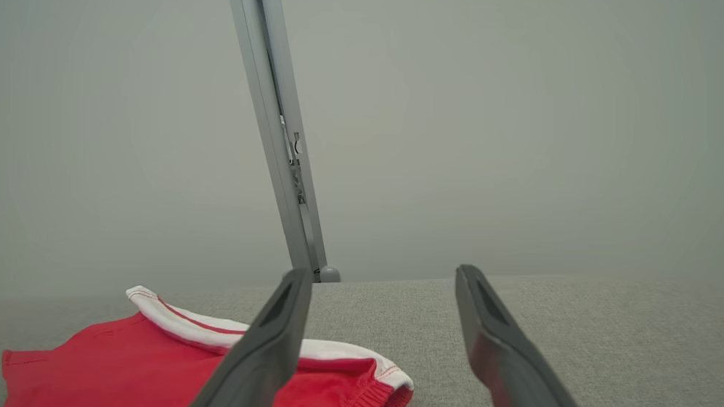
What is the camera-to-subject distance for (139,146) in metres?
0.671

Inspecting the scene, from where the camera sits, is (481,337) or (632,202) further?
(632,202)

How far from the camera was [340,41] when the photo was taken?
579 mm

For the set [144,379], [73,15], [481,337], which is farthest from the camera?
[73,15]

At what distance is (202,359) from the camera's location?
262 mm

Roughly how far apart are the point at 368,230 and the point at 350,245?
0.162 ft

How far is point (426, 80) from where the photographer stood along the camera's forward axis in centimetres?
57.2

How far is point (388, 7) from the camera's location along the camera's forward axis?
553 millimetres

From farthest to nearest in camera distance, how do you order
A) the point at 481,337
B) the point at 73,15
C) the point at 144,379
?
the point at 73,15, the point at 144,379, the point at 481,337

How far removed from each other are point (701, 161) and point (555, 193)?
0.713 ft

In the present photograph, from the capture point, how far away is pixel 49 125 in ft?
2.243

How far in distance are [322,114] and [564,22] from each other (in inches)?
14.96

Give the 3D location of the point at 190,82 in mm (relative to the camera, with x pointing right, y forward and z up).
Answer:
(-282, 623, 198)

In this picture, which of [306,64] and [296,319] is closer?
[296,319]

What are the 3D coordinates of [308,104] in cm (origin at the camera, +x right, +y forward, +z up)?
(-8.9, 61.7, 16.2)

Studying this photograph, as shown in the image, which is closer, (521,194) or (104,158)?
(521,194)

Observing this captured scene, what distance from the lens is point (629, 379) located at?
0.724 feet

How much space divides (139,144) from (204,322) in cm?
48.9

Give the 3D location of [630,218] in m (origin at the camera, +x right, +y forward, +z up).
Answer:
(0.446, 0.570, -0.023)

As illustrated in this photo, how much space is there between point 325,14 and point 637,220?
599 millimetres

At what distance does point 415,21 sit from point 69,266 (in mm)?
858

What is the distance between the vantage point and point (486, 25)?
534 millimetres

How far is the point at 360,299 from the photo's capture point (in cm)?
35.9
